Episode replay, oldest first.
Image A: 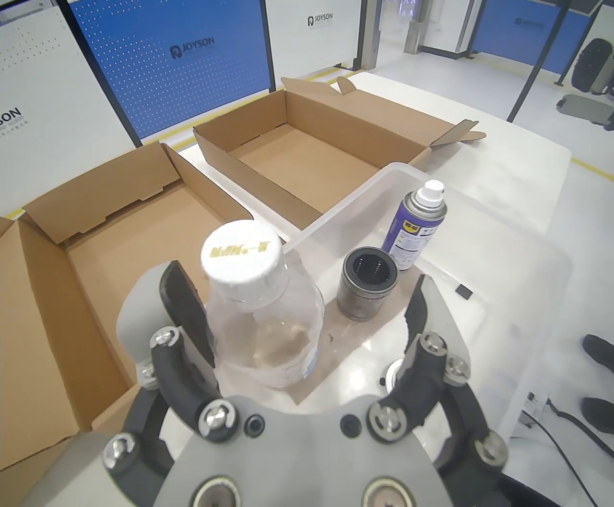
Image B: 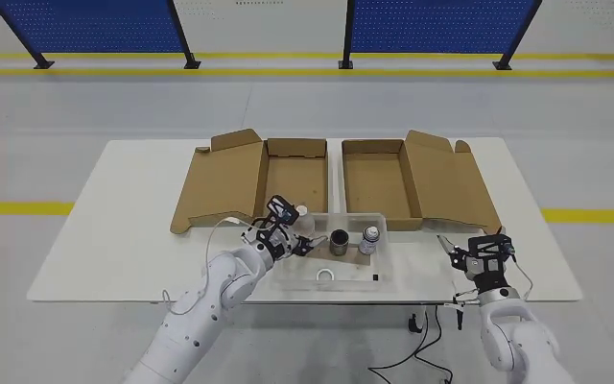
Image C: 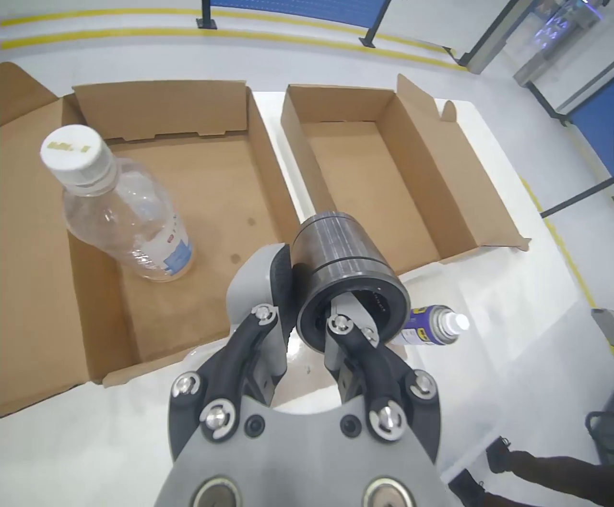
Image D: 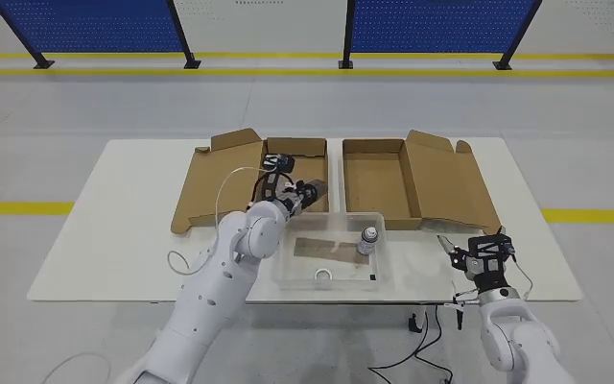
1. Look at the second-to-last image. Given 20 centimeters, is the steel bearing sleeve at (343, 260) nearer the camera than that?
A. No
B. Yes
B.
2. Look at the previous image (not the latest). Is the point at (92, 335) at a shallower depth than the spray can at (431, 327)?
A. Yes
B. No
A.
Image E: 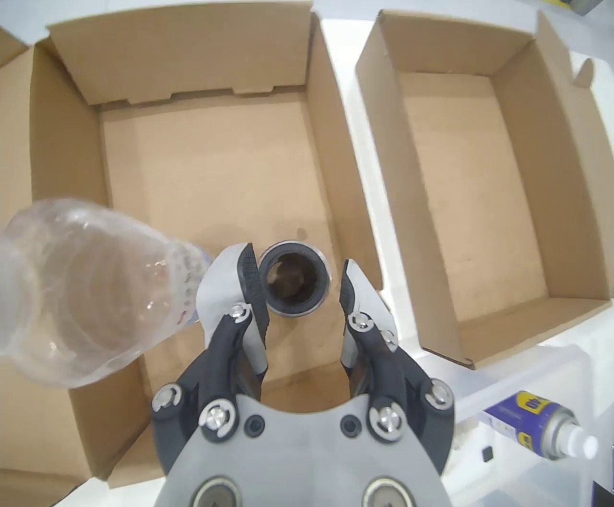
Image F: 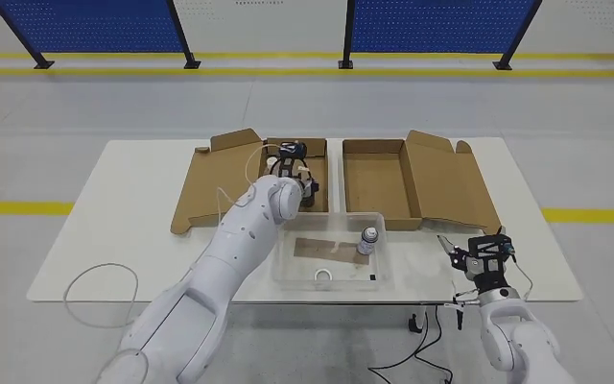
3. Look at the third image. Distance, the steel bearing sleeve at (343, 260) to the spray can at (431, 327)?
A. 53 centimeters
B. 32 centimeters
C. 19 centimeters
C.
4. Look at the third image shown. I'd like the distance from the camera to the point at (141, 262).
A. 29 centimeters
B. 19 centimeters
B.
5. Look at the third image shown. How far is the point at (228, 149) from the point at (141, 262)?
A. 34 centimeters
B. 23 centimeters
B.
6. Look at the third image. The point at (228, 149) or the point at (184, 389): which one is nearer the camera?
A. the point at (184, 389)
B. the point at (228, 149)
A.
